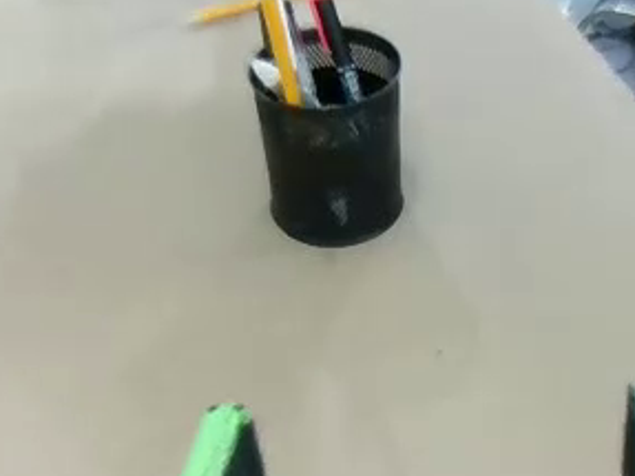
Verify: the surface at column 12, row 233 has smaller depth from the camera than the surface at column 474, row 293. Format: JSON

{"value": false}

Verify: the surface at column 432, row 410 has smaller depth from the camera than the surface at column 175, row 47. Format: JSON

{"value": true}

Verify: the surface at column 100, row 116 has smaller depth from the camera than the surface at column 355, row 233. Format: JSON

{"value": false}

what depth is the surface at column 523, row 386 at
[centimeters] Format: JSON

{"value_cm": 37.7}

